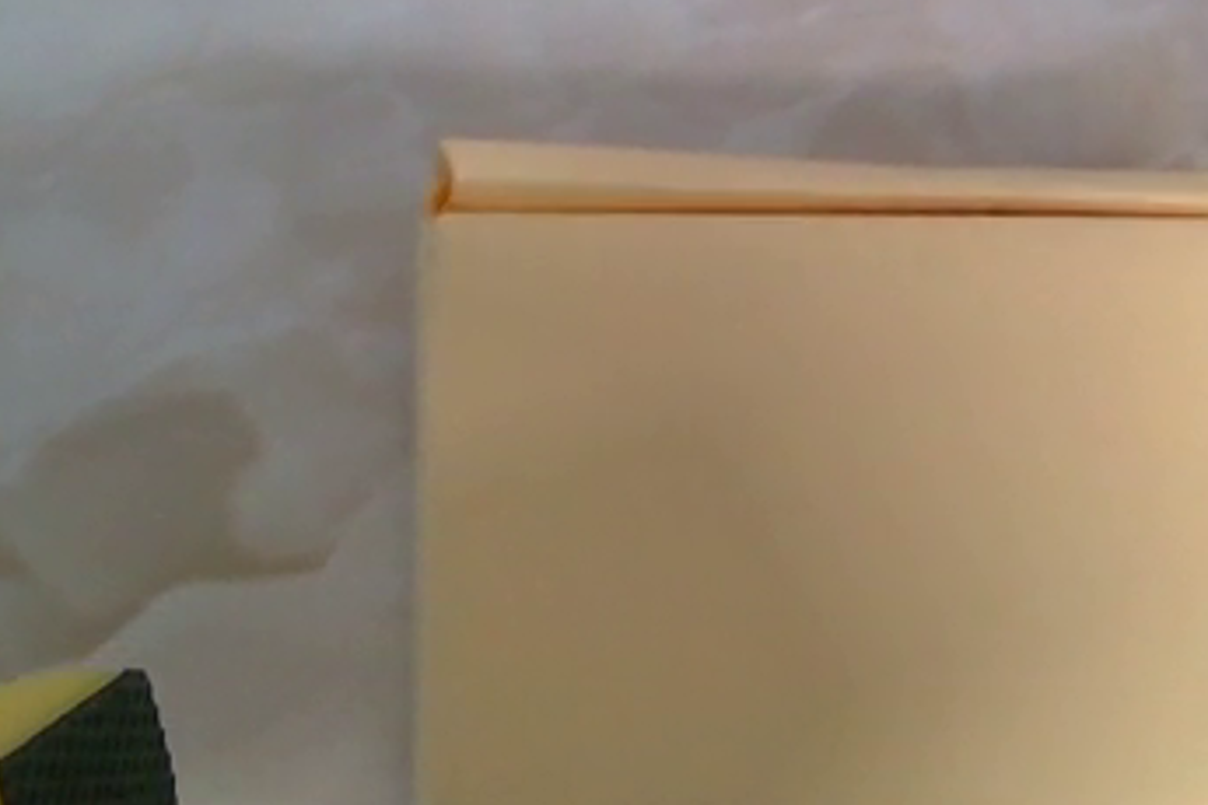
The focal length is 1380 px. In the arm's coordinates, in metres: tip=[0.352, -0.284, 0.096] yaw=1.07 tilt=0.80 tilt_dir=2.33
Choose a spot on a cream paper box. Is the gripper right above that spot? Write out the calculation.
Cream paper box: at (908, 712)
Going straight down, the gripper lands at: (668, 730)
Error right in the picture: about 0.024 m
Error up in the picture: about 0.003 m
Picture right, in the arm's axes = (cos(yaw), sin(yaw)) = (cos(1.07), sin(1.07)) = (0.480, 0.877)
Picture up, in the arm's axes = (-sin(yaw), cos(yaw)) = (-0.877, 0.480)
Move = error right * picture right + error up * picture up = 0.024 * (0.480, 0.877) + 0.003 * (-0.877, 0.480) = (0.009, 0.022) m
Goal = tip + move = (0.352, -0.284) + (0.009, 0.022) = (0.361, -0.262) m
Distance to move = sqrt(0.009^2 + 0.022^2) = 0.024 m
Lined up (within 0.02 m)? 0.024 >= 0.02, so no
